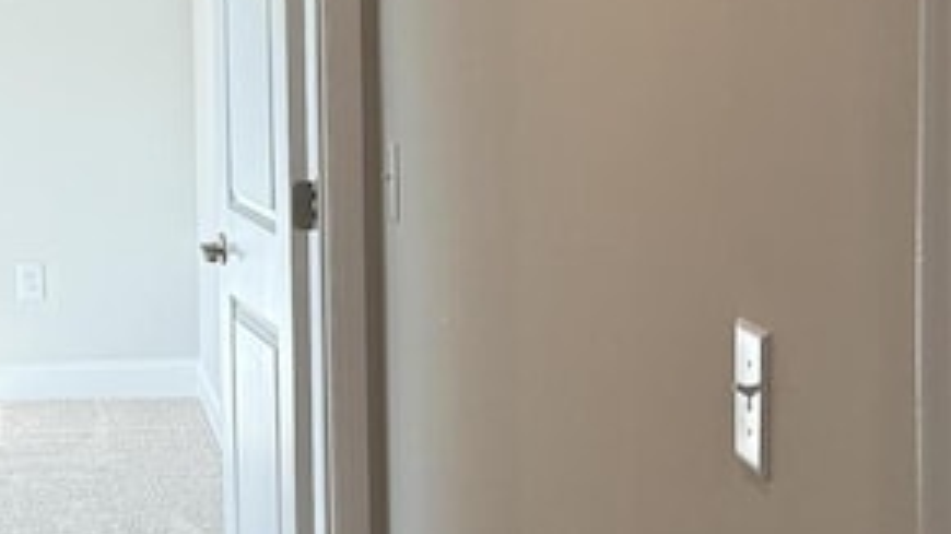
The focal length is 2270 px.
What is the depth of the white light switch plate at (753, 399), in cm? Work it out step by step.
Edge pixels: (751, 322), (750, 475)
True size ≈ 12.6 cm
Size in pixels = sqrt((751 - 750)^2 + (475 - 322)^2) = 153 px
Depth = focal length * true size / size in pixels = 2270 * 12.6 / 153 = 186.9 cm
